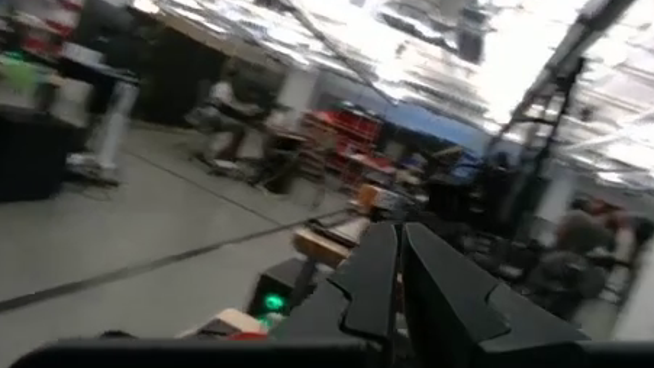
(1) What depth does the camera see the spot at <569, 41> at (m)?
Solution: The z-distance from the camera to the spot at <569, 41> is 2.91 m.
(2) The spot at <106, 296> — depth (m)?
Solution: The spot at <106, 296> is at a depth of 2.68 m.
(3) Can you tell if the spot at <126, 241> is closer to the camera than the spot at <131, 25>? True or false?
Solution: true
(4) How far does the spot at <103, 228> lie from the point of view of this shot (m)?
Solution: From where the picture was taken, the spot at <103, 228> is about 3.55 m away.
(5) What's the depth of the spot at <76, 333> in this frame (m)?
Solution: In this image, the depth of the spot at <76, 333> is roughly 2.26 m.
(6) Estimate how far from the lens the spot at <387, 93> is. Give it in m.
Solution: As far as I can tell, the spot at <387, 93> is 5.99 m from the camera.
